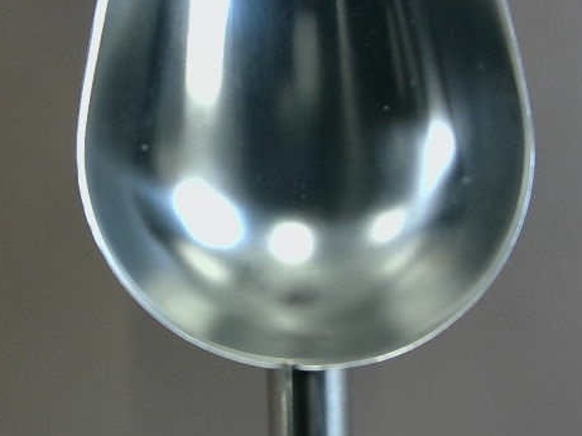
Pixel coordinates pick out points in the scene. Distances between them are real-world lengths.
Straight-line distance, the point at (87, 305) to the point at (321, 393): 0.139 m.
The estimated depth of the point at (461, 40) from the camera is 0.161 m.
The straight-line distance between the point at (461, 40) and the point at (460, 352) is 0.122 m.
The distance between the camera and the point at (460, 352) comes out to 0.229 m.
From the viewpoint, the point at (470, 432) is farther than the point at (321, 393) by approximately 0.110 m.
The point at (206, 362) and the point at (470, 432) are 0.105 m apart.
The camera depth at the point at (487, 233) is 0.157 m.
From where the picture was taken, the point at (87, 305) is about 0.231 m away.
